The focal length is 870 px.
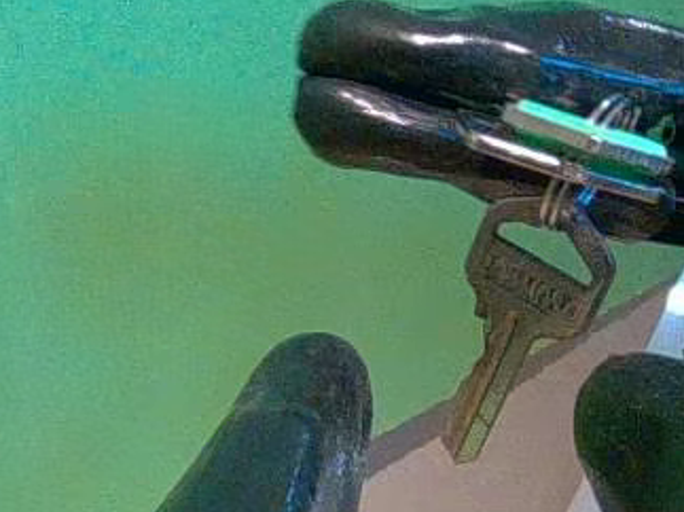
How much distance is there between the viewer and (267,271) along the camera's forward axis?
295mm

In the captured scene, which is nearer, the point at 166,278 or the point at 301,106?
the point at 301,106

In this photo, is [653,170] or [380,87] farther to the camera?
[380,87]

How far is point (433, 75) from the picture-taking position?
12.5cm

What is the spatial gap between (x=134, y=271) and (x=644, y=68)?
16.9 cm

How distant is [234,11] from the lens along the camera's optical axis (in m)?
0.237

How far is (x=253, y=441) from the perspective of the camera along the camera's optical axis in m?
0.075

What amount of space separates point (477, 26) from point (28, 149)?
133 mm

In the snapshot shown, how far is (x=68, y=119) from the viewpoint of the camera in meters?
0.220

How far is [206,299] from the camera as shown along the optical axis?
0.282 meters

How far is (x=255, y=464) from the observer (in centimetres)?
7.1

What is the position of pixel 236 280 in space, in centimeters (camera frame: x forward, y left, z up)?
(28.6, 3.5, -0.9)

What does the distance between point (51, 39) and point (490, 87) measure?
0.407 ft

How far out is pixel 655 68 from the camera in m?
0.128

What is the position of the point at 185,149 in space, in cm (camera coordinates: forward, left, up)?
(24.8, 4.4, 2.9)

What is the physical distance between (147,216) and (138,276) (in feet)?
0.063

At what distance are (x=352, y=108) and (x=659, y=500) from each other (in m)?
0.070

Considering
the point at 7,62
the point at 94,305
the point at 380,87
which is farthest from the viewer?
the point at 94,305

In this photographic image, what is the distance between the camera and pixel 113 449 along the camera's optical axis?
28.7 cm

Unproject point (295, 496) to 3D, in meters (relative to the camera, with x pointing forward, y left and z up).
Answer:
(0.068, 0.004, -0.019)

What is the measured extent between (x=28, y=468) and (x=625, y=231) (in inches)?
8.23

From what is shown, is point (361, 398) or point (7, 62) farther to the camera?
point (7, 62)

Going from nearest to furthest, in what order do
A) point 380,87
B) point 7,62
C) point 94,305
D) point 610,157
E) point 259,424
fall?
point 259,424 → point 610,157 → point 380,87 → point 7,62 → point 94,305
